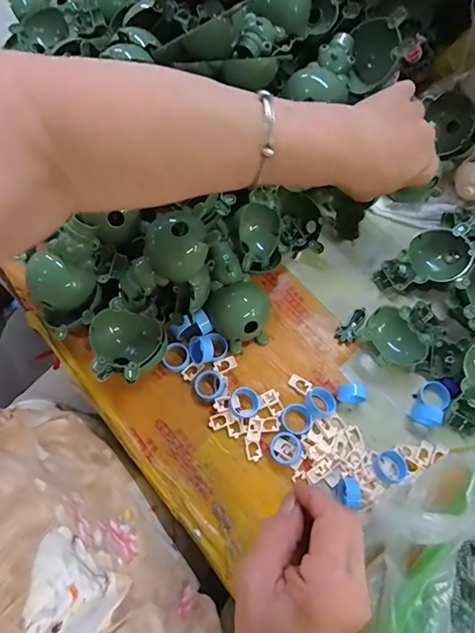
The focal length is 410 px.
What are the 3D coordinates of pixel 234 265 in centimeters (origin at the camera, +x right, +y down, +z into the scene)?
(-0.3, -4.9, 39.2)

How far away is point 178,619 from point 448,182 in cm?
49.1

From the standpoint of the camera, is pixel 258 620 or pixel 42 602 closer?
pixel 42 602

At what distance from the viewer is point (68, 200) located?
23.3 cm

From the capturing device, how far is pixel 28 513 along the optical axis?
21.1 cm

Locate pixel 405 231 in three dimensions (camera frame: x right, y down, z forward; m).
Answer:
(0.183, -0.092, 0.448)

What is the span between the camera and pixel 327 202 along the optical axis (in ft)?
1.52

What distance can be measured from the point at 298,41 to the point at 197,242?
9.00 inches

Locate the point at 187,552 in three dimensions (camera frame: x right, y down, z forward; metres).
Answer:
(-0.042, 0.199, 0.348)

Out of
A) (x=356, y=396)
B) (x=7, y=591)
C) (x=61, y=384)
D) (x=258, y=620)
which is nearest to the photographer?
(x=7, y=591)

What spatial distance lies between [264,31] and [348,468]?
0.40 m

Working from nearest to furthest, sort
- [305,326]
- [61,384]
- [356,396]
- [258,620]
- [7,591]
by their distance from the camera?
1. [7,591]
2. [258,620]
3. [356,396]
4. [305,326]
5. [61,384]

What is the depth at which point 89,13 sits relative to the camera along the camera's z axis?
1.516 feet

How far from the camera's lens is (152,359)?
358mm

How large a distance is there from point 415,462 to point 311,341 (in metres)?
0.14

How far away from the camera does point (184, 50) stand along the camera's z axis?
1.203 feet

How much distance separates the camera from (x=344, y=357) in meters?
0.40

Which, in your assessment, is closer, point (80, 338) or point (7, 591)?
point (7, 591)

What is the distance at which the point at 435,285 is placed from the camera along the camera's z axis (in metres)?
0.43

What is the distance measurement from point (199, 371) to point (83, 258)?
5.75 inches

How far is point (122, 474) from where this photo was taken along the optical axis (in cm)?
35.9

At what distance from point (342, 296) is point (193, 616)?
0.31 m

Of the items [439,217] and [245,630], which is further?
[439,217]
